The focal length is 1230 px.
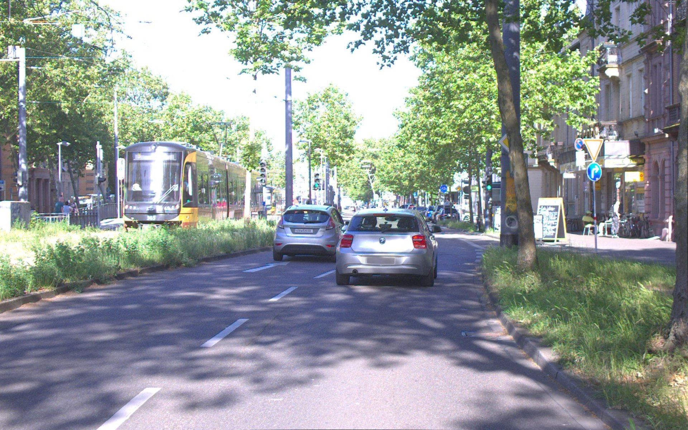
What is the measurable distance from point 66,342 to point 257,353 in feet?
7.15

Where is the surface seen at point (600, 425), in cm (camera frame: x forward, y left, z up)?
(852, -180, -148)

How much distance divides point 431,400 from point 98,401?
256 centimetres

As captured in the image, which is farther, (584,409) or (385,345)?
(385,345)

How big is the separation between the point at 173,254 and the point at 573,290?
35.0ft

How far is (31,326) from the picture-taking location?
1478cm

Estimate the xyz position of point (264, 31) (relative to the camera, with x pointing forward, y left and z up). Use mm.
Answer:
(40637, 2541, 5901)

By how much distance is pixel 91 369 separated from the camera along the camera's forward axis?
11.2m

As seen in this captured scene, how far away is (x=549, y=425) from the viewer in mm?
8589

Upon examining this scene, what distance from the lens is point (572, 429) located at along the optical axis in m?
8.38

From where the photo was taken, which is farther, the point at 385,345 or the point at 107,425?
the point at 385,345

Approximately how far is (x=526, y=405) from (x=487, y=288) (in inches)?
490

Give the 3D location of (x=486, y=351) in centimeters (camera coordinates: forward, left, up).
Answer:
(1287, -151, -147)

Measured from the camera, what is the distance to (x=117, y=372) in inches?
433

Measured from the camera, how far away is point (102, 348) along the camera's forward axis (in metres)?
12.7

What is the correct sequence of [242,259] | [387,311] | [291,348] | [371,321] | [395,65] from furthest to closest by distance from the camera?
1. [242,259]
2. [395,65]
3. [387,311]
4. [371,321]
5. [291,348]

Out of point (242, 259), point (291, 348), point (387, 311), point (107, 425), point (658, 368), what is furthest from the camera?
point (242, 259)

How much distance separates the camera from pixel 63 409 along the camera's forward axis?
354 inches

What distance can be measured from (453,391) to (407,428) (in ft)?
5.90

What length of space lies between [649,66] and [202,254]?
109 feet

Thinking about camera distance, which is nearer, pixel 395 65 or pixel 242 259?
pixel 395 65

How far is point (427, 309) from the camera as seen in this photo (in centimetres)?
1767

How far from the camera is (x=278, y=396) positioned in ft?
31.8
